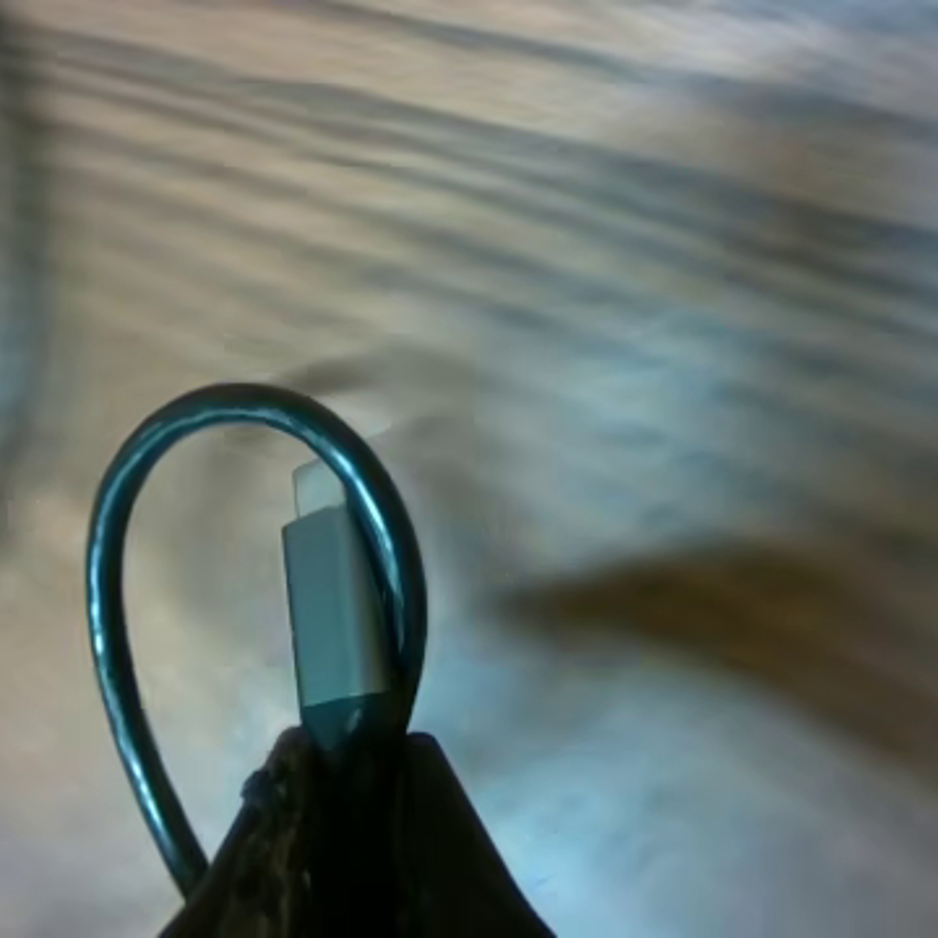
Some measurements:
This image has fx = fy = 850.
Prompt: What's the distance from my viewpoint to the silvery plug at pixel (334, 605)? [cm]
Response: about 8.9 cm

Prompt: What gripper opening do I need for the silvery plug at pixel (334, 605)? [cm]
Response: about 1.0 cm

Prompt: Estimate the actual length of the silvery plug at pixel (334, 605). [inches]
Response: about 1.2 in

